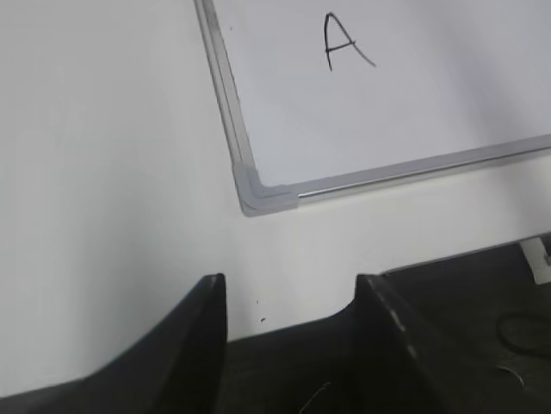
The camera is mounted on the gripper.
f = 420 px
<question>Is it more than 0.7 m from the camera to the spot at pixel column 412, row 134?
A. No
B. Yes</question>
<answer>A</answer>
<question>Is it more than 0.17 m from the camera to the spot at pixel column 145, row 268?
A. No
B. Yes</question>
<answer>B</answer>
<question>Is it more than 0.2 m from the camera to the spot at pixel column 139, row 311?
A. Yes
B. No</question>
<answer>A</answer>
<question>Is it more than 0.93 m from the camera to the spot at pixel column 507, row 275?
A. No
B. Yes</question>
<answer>A</answer>
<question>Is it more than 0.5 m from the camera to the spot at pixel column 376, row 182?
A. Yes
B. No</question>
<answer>B</answer>
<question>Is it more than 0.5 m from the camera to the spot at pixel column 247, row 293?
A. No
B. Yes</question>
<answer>A</answer>
